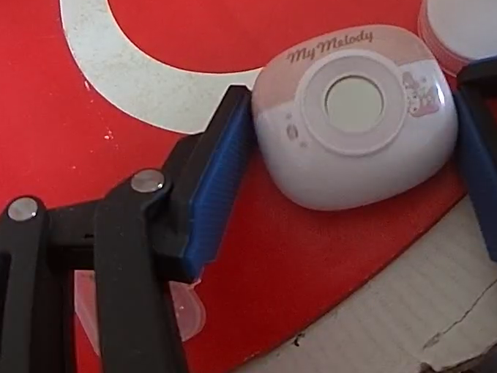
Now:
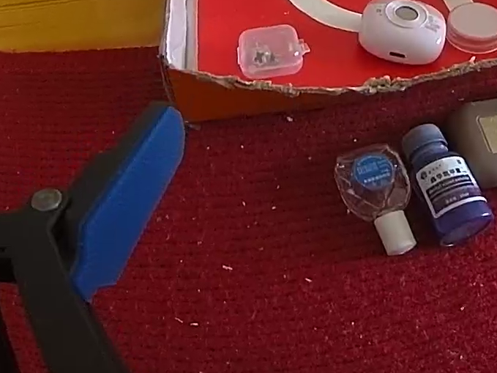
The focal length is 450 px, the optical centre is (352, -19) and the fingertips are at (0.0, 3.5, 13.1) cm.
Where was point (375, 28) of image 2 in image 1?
[310, 178]
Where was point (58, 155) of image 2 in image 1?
out of view
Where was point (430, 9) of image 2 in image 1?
[392, 43]
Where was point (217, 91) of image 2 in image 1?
out of view
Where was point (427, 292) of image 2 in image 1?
out of view
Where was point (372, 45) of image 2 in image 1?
[312, 200]
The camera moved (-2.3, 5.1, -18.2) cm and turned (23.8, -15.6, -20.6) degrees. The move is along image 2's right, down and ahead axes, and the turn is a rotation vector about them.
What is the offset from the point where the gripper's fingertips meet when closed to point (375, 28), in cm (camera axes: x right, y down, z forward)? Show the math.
In image 1: (310, 178)
Lens distortion: significant, but it mostly cancels in the depth
Without the rotation = (310, 178) rotated by (-23.8, 15.6, 20.6) degrees = (309, 445)
Shift in y = 445 - 28 = 417 px
Pixels from centre = 445 - (-19) = 464 px
Depth = (focal length * move down - pixels from centre * move ahead) / shift = (450 * 5.1 - 464 * (-18.2)) / 417 = (2295 - (-8444.8)) / 417 = 10739.8 / 417 = 25.8 cm
Right of the camera = (x - centre x) * depth / focal length = (375 - 352) * 25.8 / 450 = 1.3 cm
Down from the camera = (y - centre y) * depth / focal length = (28 - (-19)) * 25.8 / 450 = 2.7 cm
Offset = (right, down, depth) - fingertips = (1.3, 2.7, 25.8) - (0.0, 3.5, 13.1) = (1.3, -0.8, 12.7) cm
If I closed now, would that point be between the fingertips? no
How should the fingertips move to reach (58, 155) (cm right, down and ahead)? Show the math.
In image 1: out of view, so can't triangulate
Estimated depth ≈ 19.1 cm
Right of the camera ≈ -15.8 cm
Down from the camera ≈ 9.4 cm
Offset = (right, down, depth) - fingertips = (-15.8, 9.4, 19.1) - (0.0, 3.5, 13.1) = (-15.8, 5.9, 6.0) cm
If I closed now, would that point be between the fingertips? no
